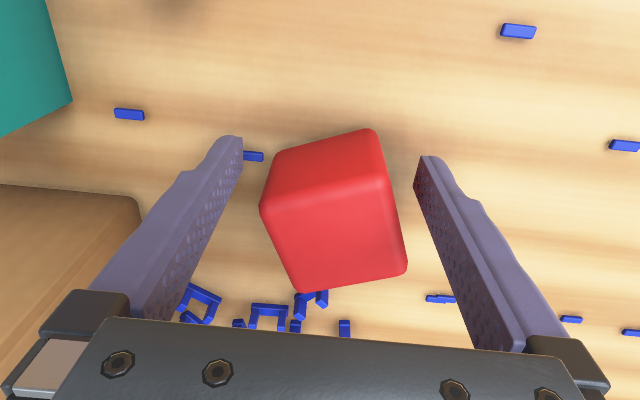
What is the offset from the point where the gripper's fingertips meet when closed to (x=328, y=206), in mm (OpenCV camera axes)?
(-1, 20, -28)

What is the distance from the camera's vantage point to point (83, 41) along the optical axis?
0.161 meters

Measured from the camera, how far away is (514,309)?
0.281ft

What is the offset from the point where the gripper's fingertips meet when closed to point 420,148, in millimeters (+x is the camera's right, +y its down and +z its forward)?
(47, -9, 17)

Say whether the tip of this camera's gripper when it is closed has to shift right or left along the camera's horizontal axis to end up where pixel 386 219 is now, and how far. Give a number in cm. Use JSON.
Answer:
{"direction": "right", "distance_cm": 2.2}

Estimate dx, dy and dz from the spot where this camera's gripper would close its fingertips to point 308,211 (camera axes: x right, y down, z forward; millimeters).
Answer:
(-9, 22, -27)

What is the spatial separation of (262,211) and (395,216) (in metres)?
0.053

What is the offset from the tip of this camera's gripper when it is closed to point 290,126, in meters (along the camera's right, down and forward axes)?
(-0.020, -0.019, 0.012)

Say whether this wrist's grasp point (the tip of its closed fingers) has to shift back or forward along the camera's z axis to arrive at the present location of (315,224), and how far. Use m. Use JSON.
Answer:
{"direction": "back", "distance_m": 0.024}

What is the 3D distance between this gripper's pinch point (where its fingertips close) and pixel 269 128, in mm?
38

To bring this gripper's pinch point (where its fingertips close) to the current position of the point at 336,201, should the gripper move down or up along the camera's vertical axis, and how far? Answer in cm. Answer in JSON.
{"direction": "down", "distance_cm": 1.8}

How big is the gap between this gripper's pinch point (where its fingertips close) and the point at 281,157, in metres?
0.024

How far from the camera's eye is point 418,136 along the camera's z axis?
0.592 feet

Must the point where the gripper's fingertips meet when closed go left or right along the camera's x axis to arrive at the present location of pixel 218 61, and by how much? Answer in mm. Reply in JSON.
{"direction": "left", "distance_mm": 51}

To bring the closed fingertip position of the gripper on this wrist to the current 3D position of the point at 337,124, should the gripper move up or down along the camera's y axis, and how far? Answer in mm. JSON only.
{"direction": "up", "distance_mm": 20}

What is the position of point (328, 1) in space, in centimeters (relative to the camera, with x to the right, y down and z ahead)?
(0.4, -8.3, 14.9)

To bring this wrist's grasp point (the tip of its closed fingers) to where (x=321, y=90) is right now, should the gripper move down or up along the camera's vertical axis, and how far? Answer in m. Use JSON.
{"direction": "up", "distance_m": 0.034}

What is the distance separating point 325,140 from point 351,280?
6.8 centimetres

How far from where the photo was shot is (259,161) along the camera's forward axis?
186 mm

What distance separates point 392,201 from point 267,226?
2.02 inches
